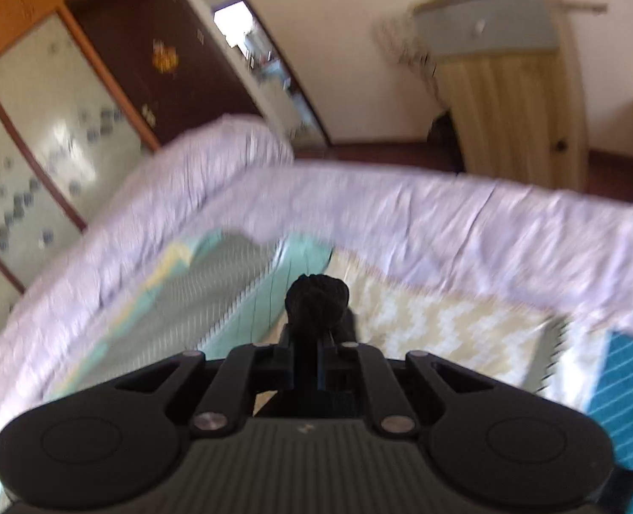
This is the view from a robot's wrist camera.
The patterned bedspread at [430, 323] is it farther from camera than the spot at pixel [227, 305]? Yes or no?
no

Guess how far the spot at pixel [401, 63] is from the lens. [centimeters]
125

Determine whether the cabinet at [511, 89] or the spot at pixel [137, 320] is closer to the camera.
spot at pixel [137, 320]

how far away is the spot at pixel [329, 60] from the camera in this shot
[centimeters]
156

